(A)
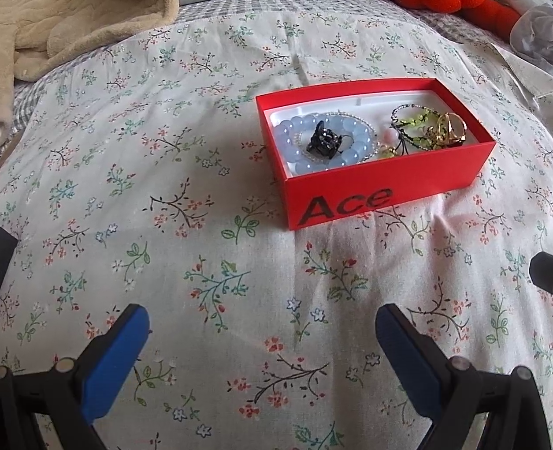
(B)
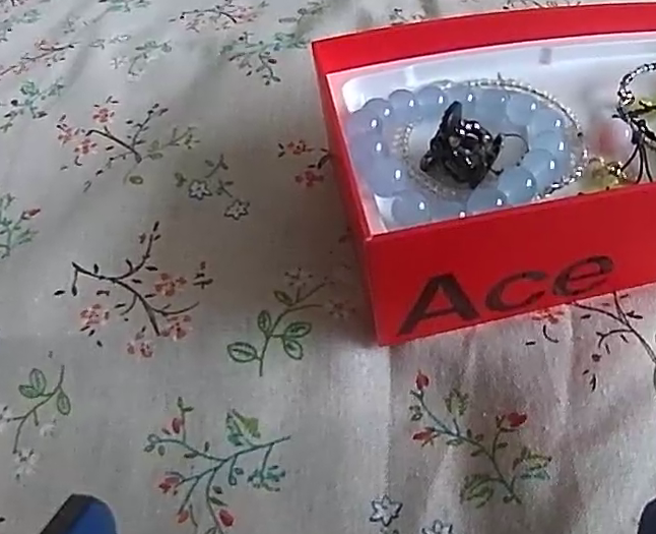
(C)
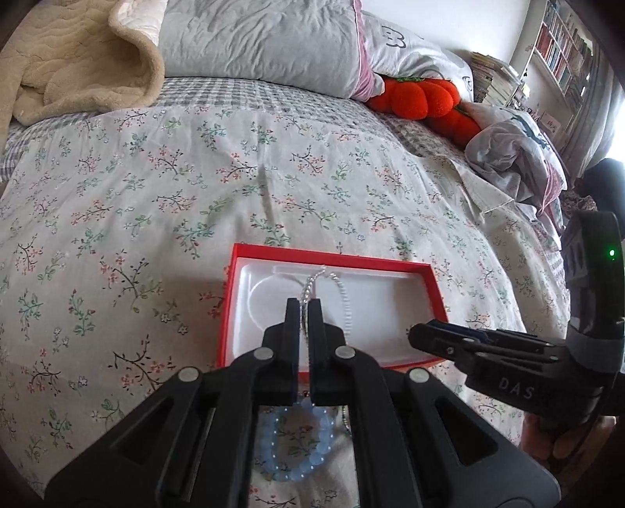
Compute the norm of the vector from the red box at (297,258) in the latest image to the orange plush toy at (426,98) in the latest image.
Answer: ~28.9 inches
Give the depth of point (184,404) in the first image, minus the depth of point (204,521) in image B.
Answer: -1.6 inches
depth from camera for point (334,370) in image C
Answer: ~2.9 inches
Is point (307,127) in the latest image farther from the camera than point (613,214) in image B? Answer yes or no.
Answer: yes
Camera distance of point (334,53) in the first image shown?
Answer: ~13.9 inches
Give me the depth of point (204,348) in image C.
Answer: ~6.8 inches
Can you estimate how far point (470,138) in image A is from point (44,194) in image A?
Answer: ~17.3 inches
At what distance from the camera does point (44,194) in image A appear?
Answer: ~9.1 inches
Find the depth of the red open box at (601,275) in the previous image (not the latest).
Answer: ~7.5 inches
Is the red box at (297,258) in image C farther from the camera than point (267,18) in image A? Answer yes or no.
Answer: no
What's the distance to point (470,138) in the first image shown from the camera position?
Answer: ~7.0 inches
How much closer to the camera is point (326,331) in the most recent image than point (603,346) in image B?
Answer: 3.7 inches
